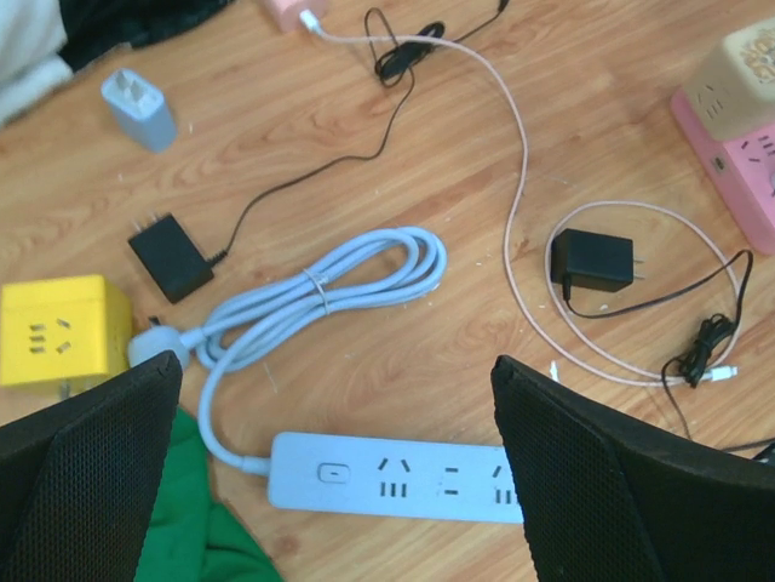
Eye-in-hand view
Query: If this photo were flipped vertically, which side would the black adapter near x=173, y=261 be on, right or left?
Result: Left
Query: Would the white power strip have to shift right in the image to move horizontally toward the yellow cube socket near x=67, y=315?
Result: No
Query: If a right-to-left scan line sweeps across the photo, does it pass the gripper before or after the black adapter?
Result: Before
Query: Which side of the yellow cube socket is its far side from the gripper, right or left, as the camera sees it?
Result: Left
Query: After mirroring the image left-to-right, which would appear higher, the black adapter or the white power strip?
Result: The black adapter
